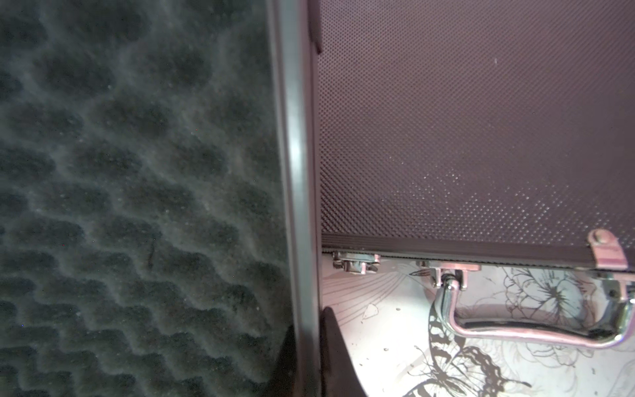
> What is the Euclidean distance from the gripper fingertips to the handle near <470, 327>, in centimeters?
11.1 centimeters
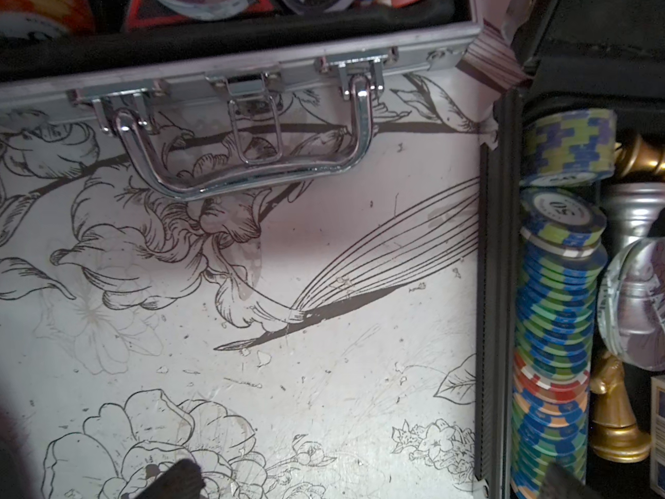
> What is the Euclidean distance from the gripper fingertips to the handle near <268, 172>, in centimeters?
12.6 centimeters
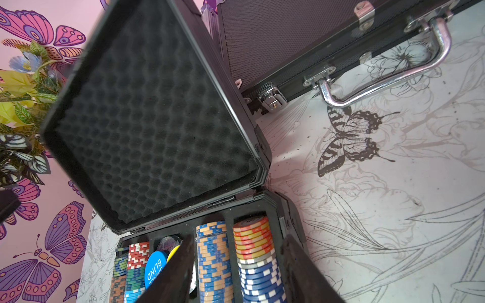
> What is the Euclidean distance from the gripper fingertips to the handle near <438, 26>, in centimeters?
23.2 centimeters
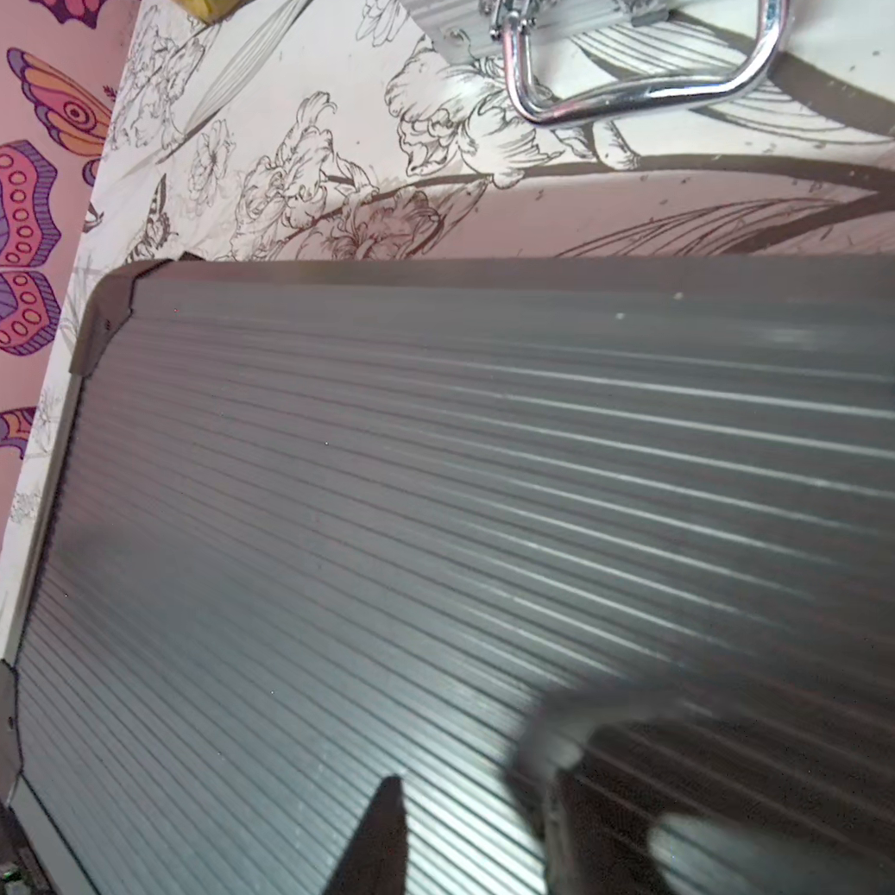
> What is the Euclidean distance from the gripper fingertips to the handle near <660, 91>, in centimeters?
22.0 centimeters
